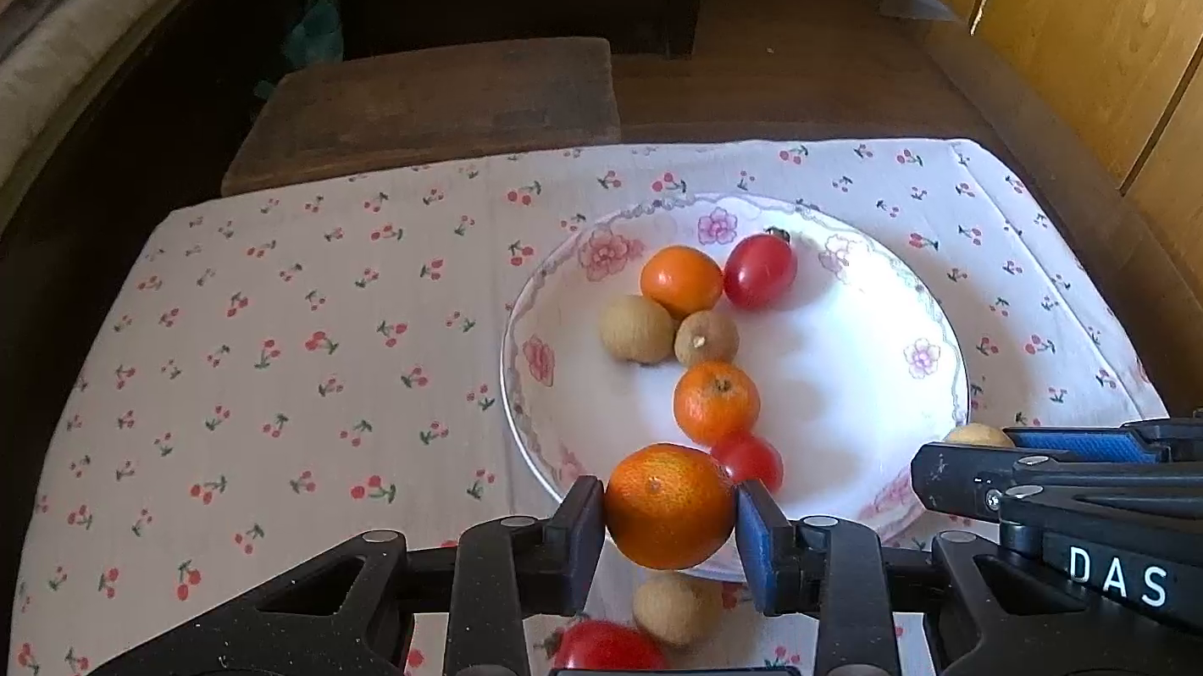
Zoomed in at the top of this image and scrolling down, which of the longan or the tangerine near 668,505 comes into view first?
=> the tangerine
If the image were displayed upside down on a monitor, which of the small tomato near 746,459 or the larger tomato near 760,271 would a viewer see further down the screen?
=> the larger tomato
